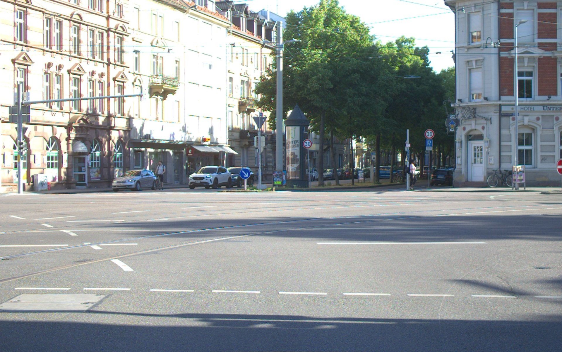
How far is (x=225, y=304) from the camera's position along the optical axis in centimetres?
982

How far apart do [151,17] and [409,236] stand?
207 ft

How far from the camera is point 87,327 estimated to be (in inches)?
335

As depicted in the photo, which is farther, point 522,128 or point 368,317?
point 522,128

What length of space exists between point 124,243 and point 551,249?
7.06 m

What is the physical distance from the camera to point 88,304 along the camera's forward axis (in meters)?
9.80

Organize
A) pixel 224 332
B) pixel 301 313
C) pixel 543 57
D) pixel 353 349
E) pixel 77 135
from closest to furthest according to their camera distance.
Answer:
pixel 353 349 < pixel 224 332 < pixel 301 313 < pixel 543 57 < pixel 77 135

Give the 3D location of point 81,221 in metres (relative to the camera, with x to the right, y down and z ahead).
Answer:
(-4.47, 1.11, 22.71)

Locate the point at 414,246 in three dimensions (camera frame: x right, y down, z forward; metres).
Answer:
(2.27, 1.22, 16.76)

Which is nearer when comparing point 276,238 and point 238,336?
point 238,336

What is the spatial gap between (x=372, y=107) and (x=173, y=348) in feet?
205

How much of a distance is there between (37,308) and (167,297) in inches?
57.7

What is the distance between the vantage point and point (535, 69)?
57.7 m

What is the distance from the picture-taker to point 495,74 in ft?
190

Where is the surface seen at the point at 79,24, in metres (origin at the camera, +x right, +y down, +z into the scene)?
(-13.55, -9.95, 67.94)

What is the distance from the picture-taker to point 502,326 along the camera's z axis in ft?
29.8

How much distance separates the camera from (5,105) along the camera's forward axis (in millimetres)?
58950

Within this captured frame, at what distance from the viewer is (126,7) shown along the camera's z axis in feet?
245

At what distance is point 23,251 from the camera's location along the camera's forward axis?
50.2 feet

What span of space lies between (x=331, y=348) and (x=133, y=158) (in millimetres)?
69252

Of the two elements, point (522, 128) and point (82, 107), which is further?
point (82, 107)

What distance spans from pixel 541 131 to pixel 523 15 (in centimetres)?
669

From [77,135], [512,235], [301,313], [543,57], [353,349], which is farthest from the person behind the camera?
[77,135]
